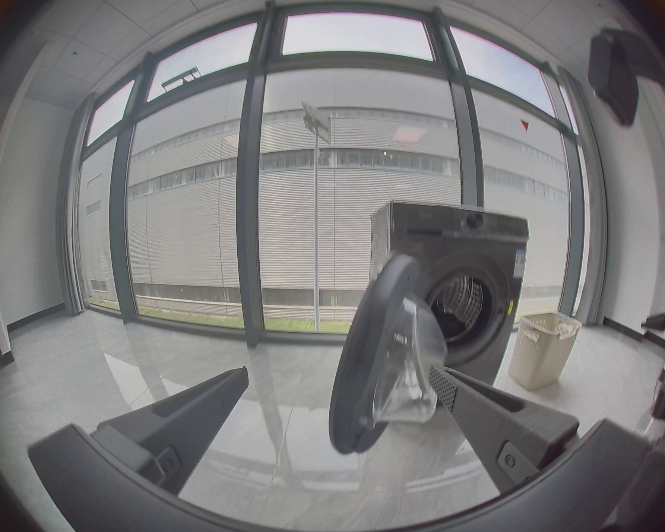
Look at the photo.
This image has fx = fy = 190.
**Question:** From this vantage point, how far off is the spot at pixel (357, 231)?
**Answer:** 122.3 centimeters.

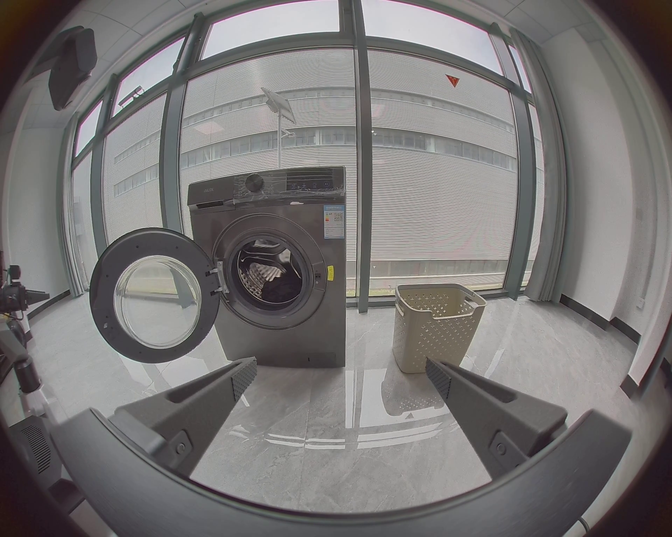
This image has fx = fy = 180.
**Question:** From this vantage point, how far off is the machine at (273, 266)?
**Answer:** 65.2 centimeters.

